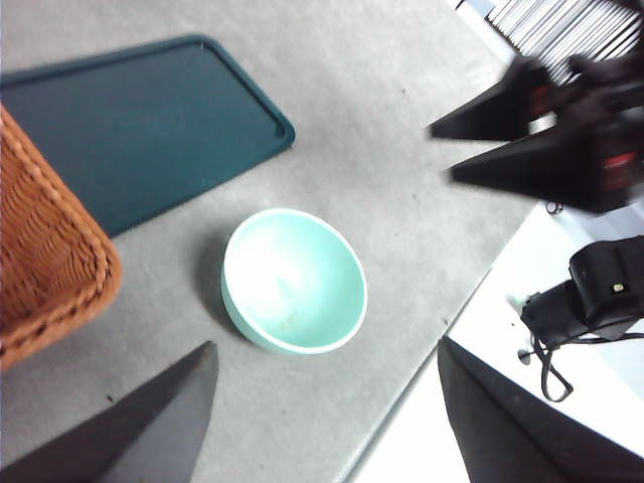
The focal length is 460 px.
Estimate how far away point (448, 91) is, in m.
0.73
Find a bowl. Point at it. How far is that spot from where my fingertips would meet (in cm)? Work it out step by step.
Where the fingertips would meet: pixel (333, 351), depth ~ 12.3 cm
Bowl: pixel (294, 282), depth ~ 41.2 cm
Ahead = object depth - fingertip depth = 41.2 - 12.3 = 28.9 cm
Right of the fingertips ~ -3.3 cm
Down from the fingertips ~ 0.7 cm
Total distance = sqrt(ahead**2 + right**2 + down**2) = sqrt(28.9**2 + (-3.3)**2 + 0.7**2) = 29.1 cm
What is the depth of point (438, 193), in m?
0.59
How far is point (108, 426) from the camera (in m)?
0.08
